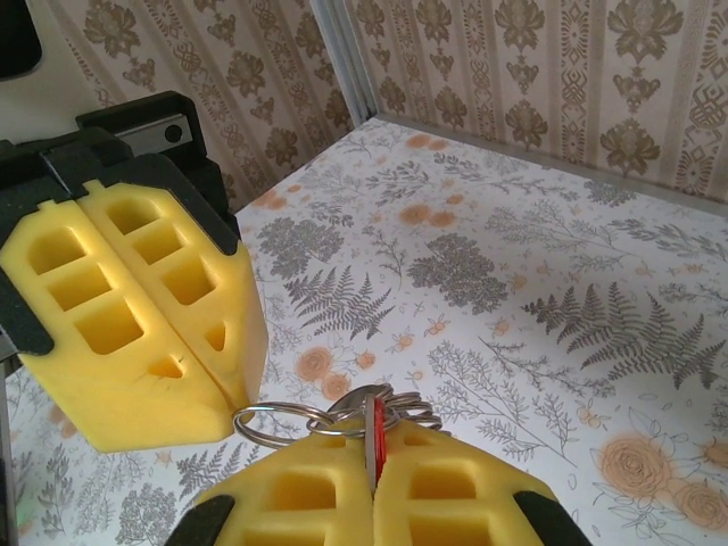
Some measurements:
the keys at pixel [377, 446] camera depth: 3.0 in
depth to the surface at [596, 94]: 19.8 in
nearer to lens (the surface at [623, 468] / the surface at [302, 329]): The surface at [623, 468]
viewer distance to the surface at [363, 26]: 29.2 in
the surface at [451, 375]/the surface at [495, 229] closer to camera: The surface at [451, 375]
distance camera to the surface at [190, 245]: 4.2 in
